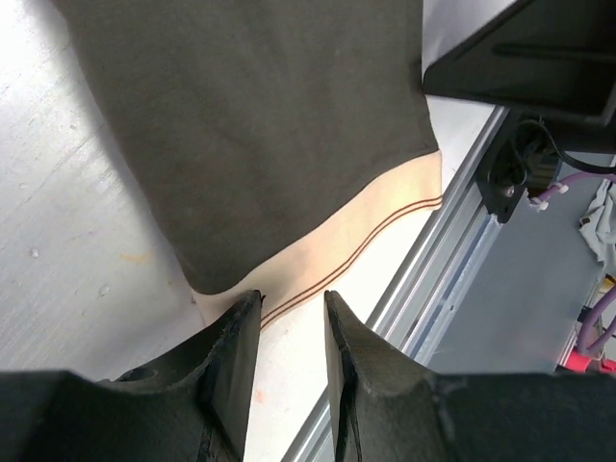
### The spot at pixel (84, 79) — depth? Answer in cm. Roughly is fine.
Around 11 centimetres.

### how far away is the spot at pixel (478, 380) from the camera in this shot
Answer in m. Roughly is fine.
Around 0.03 metres.

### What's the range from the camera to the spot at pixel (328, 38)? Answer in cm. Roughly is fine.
Around 16 centimetres.

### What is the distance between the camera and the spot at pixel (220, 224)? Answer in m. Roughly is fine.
Around 0.14 metres.

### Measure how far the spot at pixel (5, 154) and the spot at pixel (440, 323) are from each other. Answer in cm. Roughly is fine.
Around 29 centimetres.

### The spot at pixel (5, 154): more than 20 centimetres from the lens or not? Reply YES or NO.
NO.

